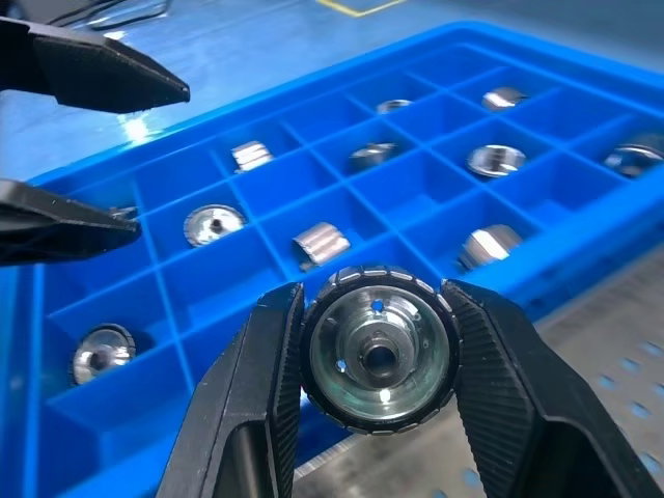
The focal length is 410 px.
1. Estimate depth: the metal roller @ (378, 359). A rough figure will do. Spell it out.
Three inches.
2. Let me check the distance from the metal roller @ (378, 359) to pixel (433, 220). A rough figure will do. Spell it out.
Five inches.
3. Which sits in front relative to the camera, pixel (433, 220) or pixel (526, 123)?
Pixel (433, 220).
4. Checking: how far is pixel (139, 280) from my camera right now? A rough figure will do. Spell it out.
Eight inches.
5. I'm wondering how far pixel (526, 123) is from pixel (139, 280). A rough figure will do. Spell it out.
Nine inches.
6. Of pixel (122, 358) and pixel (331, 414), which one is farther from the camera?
Pixel (122, 358).
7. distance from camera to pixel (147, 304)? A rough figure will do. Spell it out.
Eight inches.
